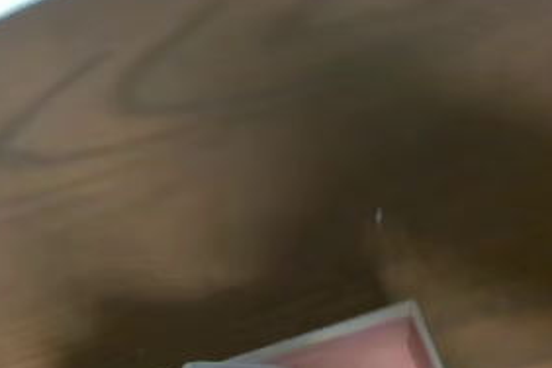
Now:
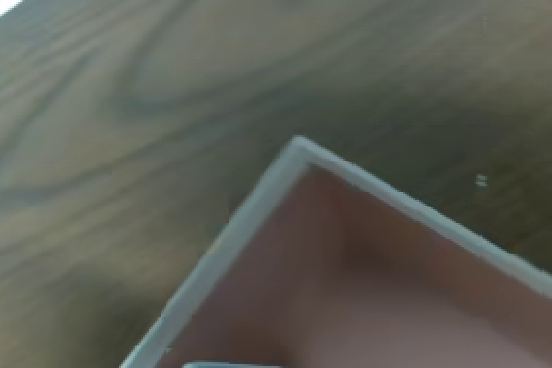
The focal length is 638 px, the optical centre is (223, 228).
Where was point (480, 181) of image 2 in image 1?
[378, 215]
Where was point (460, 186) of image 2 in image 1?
[363, 216]
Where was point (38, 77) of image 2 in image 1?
[59, 63]
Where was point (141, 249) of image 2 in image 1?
[120, 219]
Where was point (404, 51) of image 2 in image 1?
[346, 104]
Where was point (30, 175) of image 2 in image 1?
[41, 143]
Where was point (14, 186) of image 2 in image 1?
[27, 150]
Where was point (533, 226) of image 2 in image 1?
[406, 254]
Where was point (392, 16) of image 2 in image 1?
[343, 74]
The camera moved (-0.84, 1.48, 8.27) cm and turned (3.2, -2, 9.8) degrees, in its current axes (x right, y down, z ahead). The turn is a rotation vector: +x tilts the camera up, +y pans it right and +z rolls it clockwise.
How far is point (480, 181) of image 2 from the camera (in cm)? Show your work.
Match in image 1: (378, 215)
Lens distortion: small
Corrected for the turn = (378, 215) rotated by (-3.2, 2, -9.8) degrees = (400, 222)
Disparity in x = 400 - 480 = -80 px
Pixels from centre = 400 - 223 = 177 px
Depth = (focal length · move right - pixels from centre · move ahead) / disparity = (638 · (-0.84) - 177 · 8.27) / (-80) = (-535.92 - 1463.79) / (-80) = -1999.71 / (-80) = 25.0 cm
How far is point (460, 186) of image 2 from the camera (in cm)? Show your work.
Match in image 1: (363, 216)
Lens distortion: small
Corrected for the turn = (363, 216) rotated by (-3.2, 2, -9.8) degrees = (385, 226)
Disparity in x = 385 - 460 = -75 px
Pixels from centre = 385 - 223 = 162 px
Depth = (focal length · move right - pixels from centre · move ahead) / disparity = (638 · (-0.84) - 162 · 8.27) / (-75) = (-535.92 - 1339.74) / (-75) = -1875.66 / (-75) = 25.0 cm
